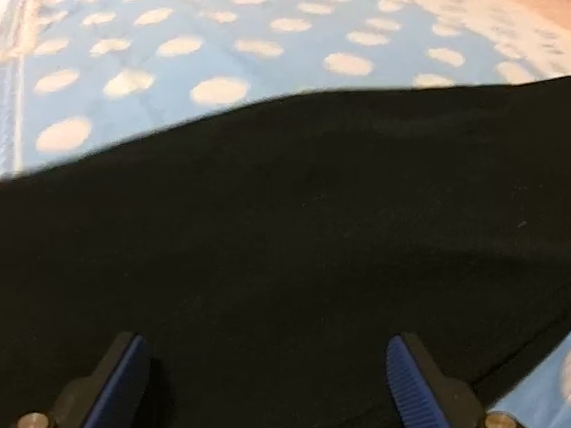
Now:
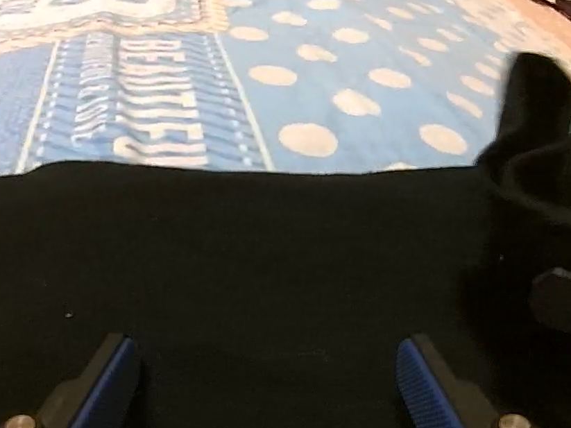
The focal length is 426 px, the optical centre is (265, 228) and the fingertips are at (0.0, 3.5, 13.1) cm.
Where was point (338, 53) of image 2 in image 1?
[132, 39]
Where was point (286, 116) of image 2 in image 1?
[52, 118]
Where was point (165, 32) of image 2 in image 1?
out of view
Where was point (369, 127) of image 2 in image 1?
[134, 102]
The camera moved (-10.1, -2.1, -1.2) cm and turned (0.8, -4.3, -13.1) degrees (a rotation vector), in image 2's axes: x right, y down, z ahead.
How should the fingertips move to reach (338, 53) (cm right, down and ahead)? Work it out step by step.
Match in image 1: (132, 39)
Lens distortion: too large to triangulate
Depth by eye ≈ 30.7 cm
Right of the camera ≈ 5.6 cm
Down from the camera ≈ -13.6 cm
From the fingertips = (right, down, depth) - fingertips = (5.6, -13.6, 30.7) - (0.0, 3.5, 13.1) = (5.6, -17.1, 17.6) cm
Is that point where the fingertips would close? no
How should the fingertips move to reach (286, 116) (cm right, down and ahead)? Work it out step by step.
Match in image 1: (52, 118)
Lens distortion: too large to triangulate
Depth by eye ≈ 23.8 cm
Right of the camera ≈ 1.2 cm
Down from the camera ≈ -6.5 cm
From the fingertips = (right, down, depth) - fingertips = (1.2, -6.5, 23.8) - (0.0, 3.5, 13.1) = (1.2, -10.0, 10.7) cm
Is that point where the fingertips would close? no
